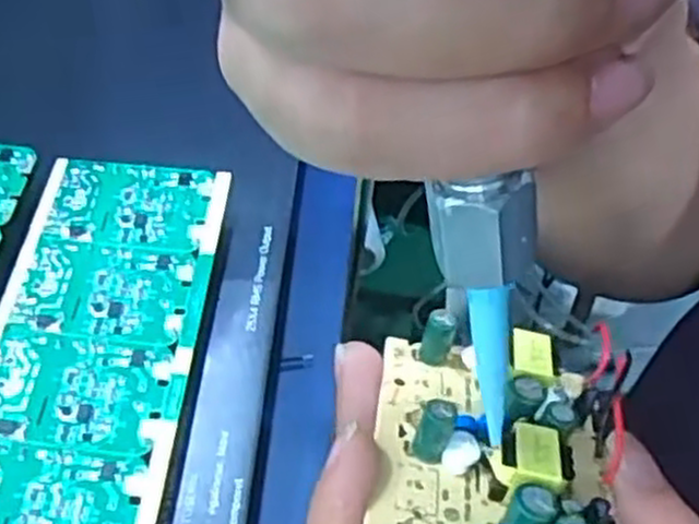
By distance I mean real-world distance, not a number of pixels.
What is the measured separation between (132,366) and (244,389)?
0.035 metres

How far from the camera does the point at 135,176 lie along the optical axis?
277 mm

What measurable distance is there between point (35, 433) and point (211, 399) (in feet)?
0.171

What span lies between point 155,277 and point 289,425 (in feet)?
0.209

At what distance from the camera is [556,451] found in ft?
0.652

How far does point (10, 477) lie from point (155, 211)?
9.6 cm

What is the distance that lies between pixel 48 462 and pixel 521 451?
121 mm

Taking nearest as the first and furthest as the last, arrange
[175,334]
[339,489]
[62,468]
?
1. [339,489]
2. [62,468]
3. [175,334]

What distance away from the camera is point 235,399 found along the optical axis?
0.820 ft

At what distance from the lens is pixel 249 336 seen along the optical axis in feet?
0.863

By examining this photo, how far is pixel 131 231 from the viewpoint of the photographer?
10.38 inches

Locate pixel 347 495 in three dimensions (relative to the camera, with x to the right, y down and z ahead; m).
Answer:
(-0.001, 0.053, 0.192)

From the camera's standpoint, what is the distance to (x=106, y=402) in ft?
0.747

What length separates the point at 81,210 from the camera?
26.8 centimetres

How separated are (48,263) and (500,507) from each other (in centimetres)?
15.1

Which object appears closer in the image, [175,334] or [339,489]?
[339,489]

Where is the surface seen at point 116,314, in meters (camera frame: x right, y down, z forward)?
(-0.069, 0.016, 0.245)

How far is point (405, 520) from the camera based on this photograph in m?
0.192

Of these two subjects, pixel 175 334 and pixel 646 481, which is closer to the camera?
pixel 646 481

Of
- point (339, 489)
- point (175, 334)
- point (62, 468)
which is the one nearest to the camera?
point (339, 489)

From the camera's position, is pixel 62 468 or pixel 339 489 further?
pixel 62 468

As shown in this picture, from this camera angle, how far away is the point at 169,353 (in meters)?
0.240

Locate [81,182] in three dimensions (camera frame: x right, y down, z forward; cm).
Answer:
(-9.0, -2.7, 27.6)
